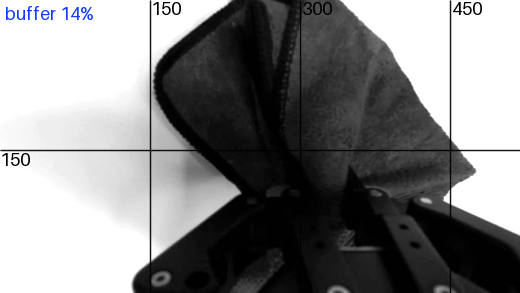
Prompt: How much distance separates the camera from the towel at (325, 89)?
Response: Approximately 5.3 in

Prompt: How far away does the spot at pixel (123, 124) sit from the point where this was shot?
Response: Approximately 6.3 in

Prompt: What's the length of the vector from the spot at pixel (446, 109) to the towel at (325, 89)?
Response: Approximately 3.9 in

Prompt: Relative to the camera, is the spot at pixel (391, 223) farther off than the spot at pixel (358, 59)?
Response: No

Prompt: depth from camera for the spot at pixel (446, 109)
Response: Approximately 7.2 in

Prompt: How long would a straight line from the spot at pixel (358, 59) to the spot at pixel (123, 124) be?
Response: Approximately 4.9 in

